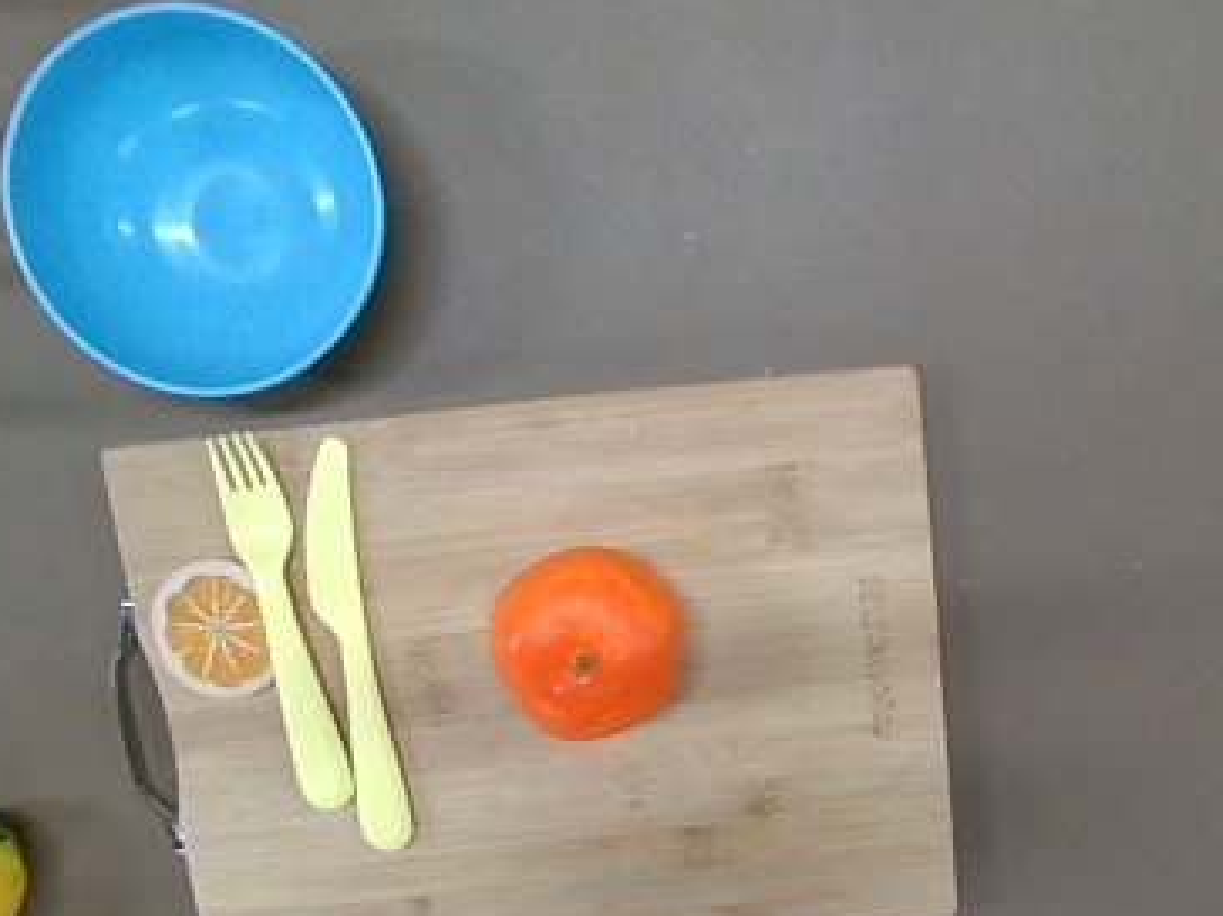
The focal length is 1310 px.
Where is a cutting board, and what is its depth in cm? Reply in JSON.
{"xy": [783, 803], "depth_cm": 56.0}
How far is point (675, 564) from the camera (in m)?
0.536
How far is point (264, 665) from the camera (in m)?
0.536
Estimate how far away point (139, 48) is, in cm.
45.9
